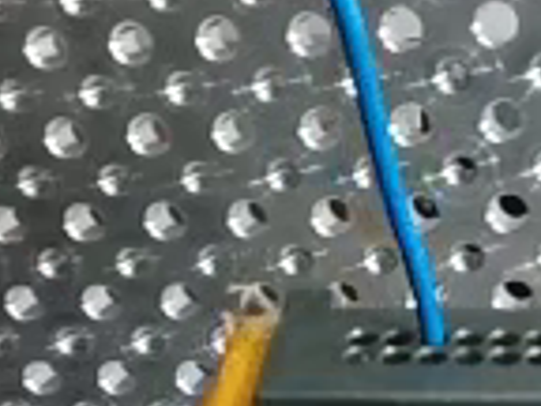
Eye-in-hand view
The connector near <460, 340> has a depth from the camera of 12.3 cm.
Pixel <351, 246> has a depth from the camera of 25.5 cm.
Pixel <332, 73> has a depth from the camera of 24.4 cm.
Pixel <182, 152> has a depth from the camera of 26.2 cm.
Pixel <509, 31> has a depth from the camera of 22.9 cm.
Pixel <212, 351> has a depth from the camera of 27.5 cm.
